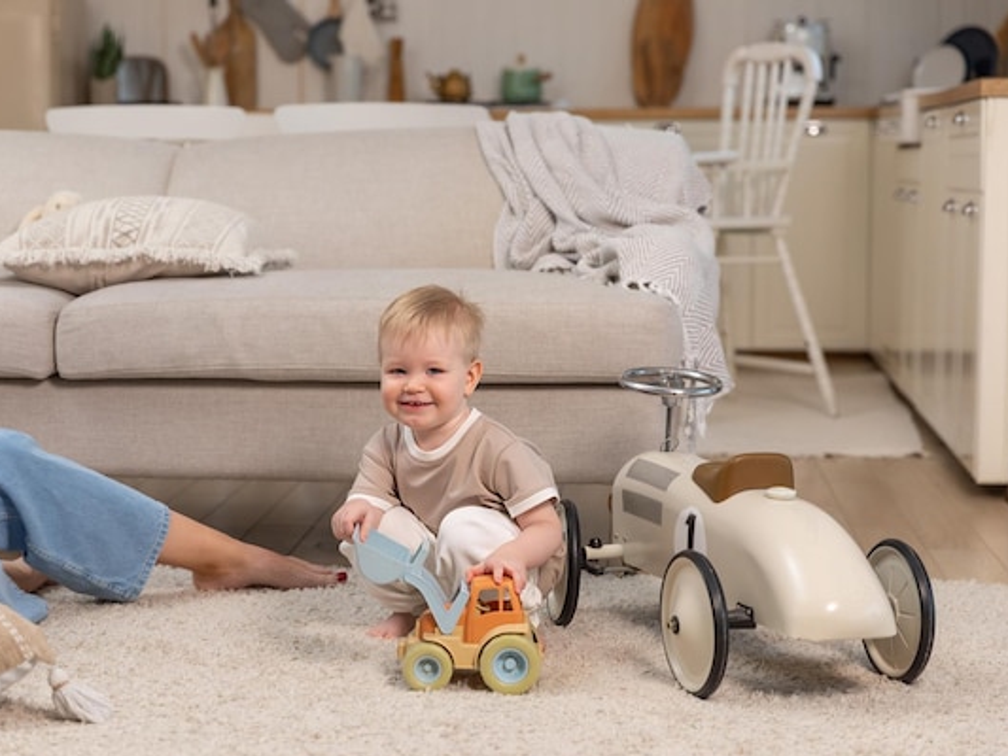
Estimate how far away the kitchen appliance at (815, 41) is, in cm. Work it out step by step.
Edge pixels: (800, 15), (824, 104)
Actual size ≈ 35.1 cm
Size in pixels = √((824 − 800)² + (104 − 15)²) = 92 px
Focal length ≈ 1650 px
Distance = focal length × actual size ÷ size in pixels = 1650 × 35.1 ÷ 92 = 629.5 cm
